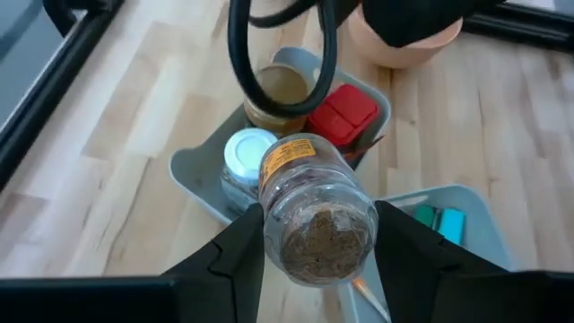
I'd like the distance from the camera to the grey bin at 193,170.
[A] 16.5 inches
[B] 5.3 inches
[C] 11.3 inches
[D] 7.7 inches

C

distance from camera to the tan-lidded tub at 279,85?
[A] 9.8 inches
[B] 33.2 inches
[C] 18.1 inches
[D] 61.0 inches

A

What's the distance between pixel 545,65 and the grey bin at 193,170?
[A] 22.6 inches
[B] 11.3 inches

A

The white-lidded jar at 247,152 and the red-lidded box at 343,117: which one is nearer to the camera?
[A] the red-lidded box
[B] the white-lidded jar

B

